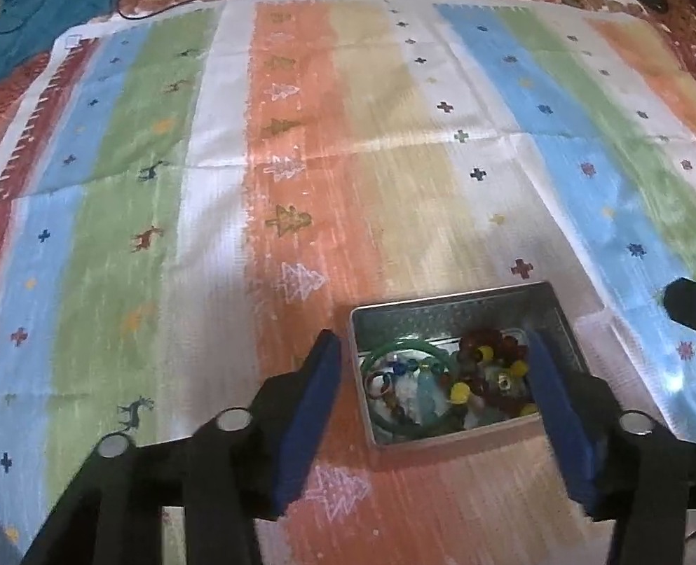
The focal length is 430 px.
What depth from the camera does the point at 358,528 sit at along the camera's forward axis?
245 mm

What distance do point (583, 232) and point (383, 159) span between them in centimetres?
21.6

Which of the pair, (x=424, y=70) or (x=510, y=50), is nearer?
(x=424, y=70)

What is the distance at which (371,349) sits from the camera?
309 millimetres

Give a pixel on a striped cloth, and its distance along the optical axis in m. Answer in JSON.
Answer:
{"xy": [357, 137], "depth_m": 0.441}

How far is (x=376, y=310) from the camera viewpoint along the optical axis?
268 millimetres

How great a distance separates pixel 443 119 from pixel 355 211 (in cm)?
16.8

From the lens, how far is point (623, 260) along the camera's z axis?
0.359m

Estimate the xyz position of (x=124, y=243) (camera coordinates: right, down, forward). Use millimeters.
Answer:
(-212, -30, 366)

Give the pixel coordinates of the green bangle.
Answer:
[403,382]

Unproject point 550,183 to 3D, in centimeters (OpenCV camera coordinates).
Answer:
(21.2, -10.4, 40.9)

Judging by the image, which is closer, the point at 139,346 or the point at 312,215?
the point at 139,346

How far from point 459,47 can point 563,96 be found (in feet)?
0.572

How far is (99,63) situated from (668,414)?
33.29 inches

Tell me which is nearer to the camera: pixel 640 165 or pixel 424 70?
pixel 640 165

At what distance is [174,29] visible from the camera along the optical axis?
0.579 meters

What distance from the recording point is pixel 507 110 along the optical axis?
1.549 feet

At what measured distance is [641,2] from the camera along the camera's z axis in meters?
0.713

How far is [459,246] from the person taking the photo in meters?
0.371
